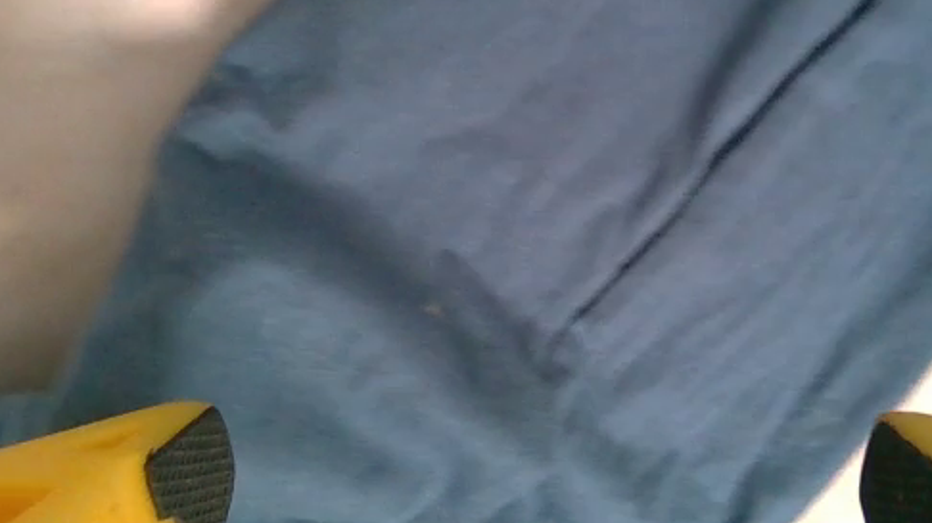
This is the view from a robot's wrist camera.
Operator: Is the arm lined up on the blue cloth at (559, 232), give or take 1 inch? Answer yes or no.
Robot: Yes.
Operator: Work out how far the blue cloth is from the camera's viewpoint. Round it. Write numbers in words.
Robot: Seven inches.
